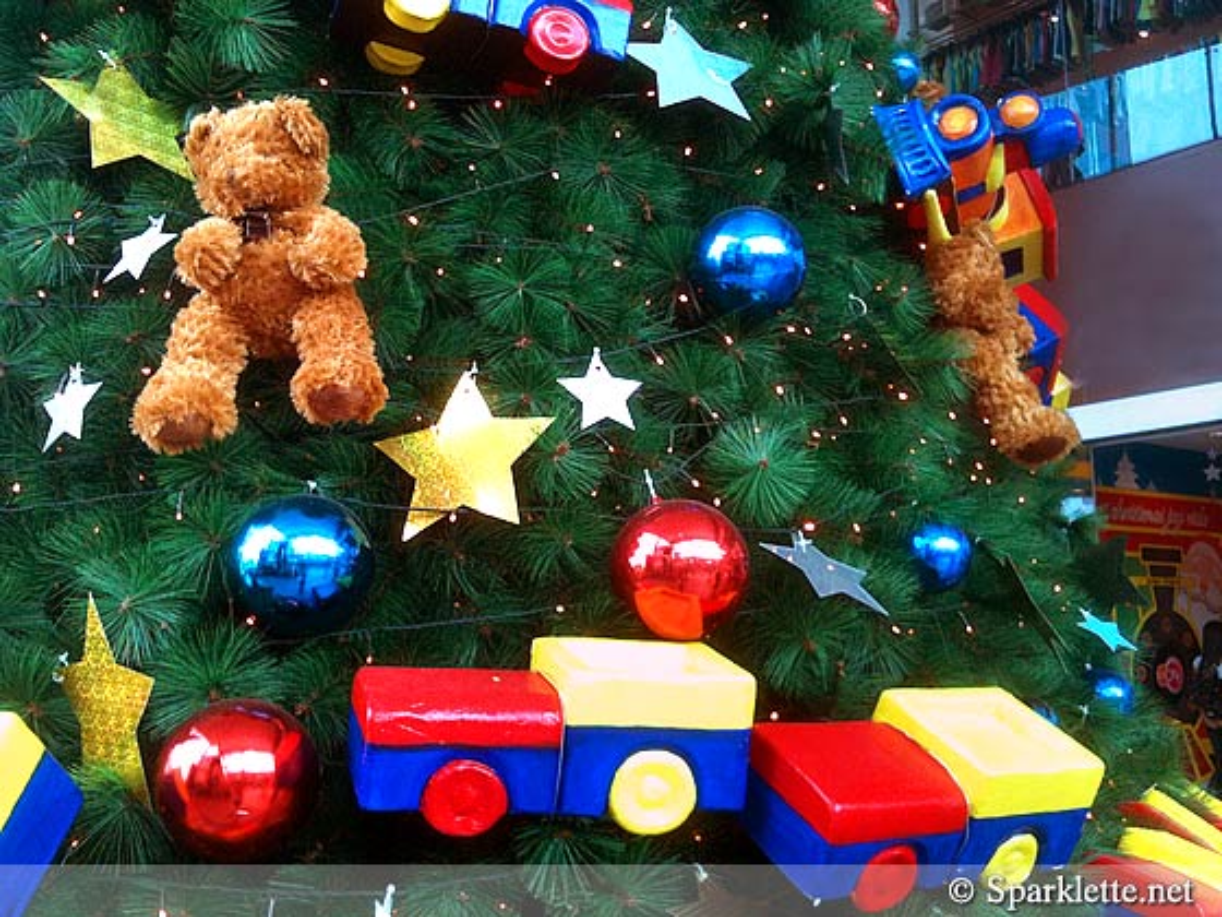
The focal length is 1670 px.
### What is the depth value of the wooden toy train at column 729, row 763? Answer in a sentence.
The distance from the camera to the wooden toy train at column 729, row 763 is 163.7 cm.

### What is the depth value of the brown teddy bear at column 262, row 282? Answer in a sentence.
The distance from the camera to the brown teddy bear at column 262, row 282 is 179.2 cm.

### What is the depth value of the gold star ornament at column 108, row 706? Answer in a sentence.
The distance from the camera to the gold star ornament at column 108, row 706 is 169.9 cm.

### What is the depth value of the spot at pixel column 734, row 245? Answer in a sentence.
The distance from the camera to the spot at pixel column 734, row 245 is 198.2 cm.

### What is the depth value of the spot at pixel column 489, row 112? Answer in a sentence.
The distance from the camera to the spot at pixel column 489, row 112 is 206.9 cm.

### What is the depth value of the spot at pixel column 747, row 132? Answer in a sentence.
The distance from the camera to the spot at pixel column 747, row 132 is 219.7 cm.

